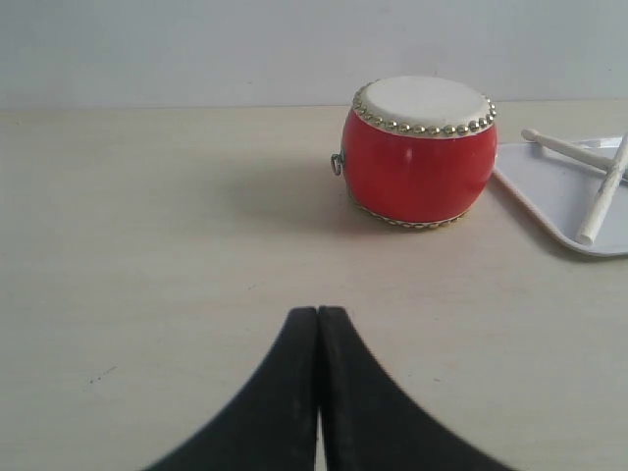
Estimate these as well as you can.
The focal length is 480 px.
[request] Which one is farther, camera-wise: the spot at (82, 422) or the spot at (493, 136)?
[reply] the spot at (493, 136)
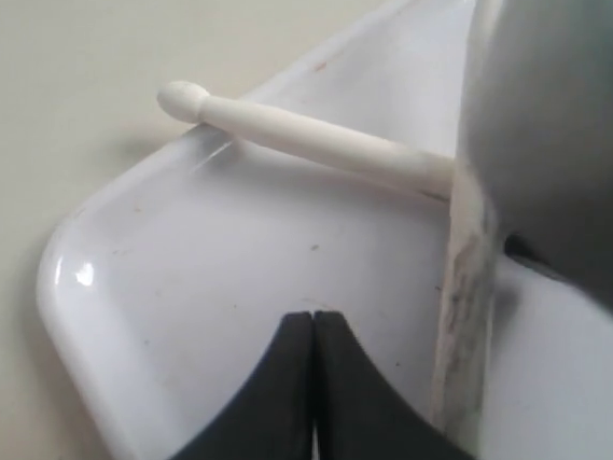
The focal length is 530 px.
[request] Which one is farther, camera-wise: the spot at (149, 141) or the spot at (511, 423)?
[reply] the spot at (149, 141)
